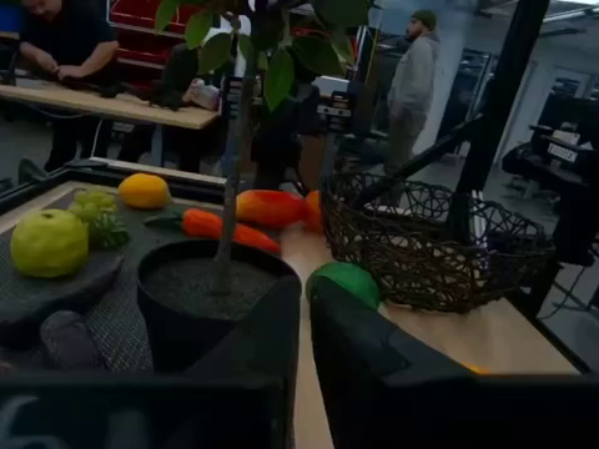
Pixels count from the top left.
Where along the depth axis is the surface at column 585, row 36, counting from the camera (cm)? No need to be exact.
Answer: 507 cm
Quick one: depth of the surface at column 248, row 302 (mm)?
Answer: 289 mm
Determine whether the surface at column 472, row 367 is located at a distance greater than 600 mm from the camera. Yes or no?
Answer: no
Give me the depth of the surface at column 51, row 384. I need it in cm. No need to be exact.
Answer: 3 cm
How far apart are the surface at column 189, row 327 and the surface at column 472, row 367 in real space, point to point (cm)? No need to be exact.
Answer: 31 cm
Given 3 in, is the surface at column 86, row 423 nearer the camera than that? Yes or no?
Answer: yes
